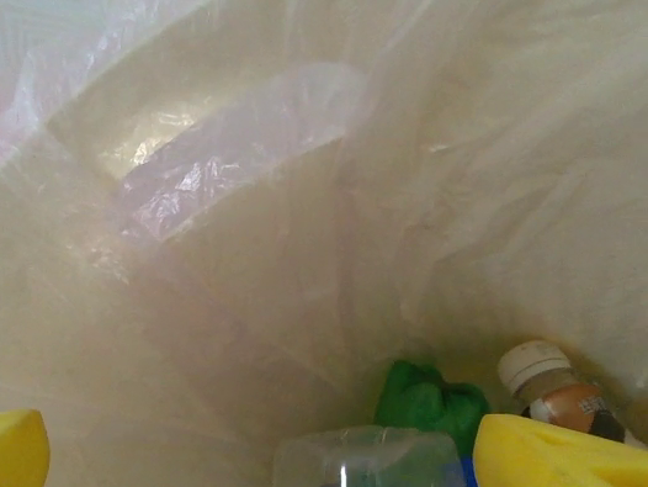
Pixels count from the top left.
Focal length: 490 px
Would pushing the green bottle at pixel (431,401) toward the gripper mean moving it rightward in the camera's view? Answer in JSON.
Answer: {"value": "no"}
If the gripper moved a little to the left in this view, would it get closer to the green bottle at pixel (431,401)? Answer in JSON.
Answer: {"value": "no"}
